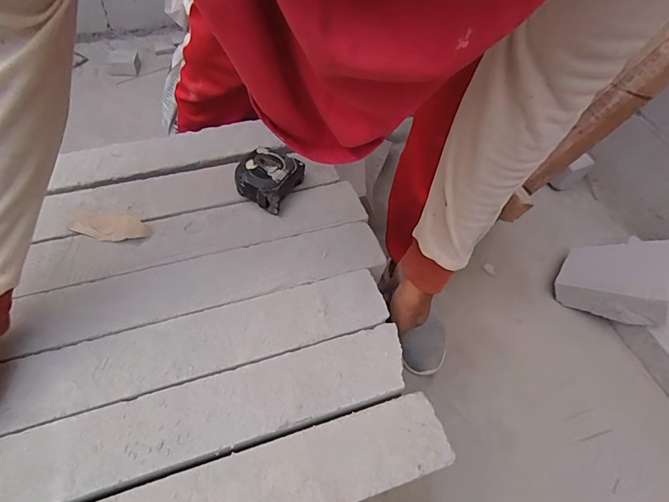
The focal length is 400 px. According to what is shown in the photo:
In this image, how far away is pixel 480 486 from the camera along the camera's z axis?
756mm

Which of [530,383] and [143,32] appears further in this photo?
[143,32]

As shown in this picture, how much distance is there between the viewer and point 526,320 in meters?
0.978

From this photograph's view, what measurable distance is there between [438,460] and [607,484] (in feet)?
2.005

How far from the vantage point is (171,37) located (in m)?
1.376

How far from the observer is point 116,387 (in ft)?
1.289

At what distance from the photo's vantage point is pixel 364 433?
1.345ft

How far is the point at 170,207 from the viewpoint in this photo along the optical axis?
0.529 metres

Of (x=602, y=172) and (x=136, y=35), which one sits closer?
(x=602, y=172)

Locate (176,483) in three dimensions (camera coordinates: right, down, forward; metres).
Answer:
(-0.147, 0.215, 0.357)

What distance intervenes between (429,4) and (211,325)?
0.374 metres

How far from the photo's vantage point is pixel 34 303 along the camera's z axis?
1.402ft

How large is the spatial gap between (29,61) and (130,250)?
0.823 ft

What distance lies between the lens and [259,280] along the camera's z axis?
1.602 feet

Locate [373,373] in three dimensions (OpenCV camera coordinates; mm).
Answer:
(41, 135, 445)

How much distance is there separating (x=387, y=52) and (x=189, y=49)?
1.914 ft

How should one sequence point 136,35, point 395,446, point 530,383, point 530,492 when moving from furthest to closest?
point 136,35, point 530,383, point 530,492, point 395,446

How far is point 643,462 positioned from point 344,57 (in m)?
1.005

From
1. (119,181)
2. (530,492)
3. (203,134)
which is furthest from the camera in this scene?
(530,492)

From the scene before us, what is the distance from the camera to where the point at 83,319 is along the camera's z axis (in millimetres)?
426

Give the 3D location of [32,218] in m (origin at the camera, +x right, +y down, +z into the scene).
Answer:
(-0.279, -0.030, 0.345)

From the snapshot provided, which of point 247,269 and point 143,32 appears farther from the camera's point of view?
point 143,32

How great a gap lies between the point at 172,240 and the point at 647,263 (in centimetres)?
98.7
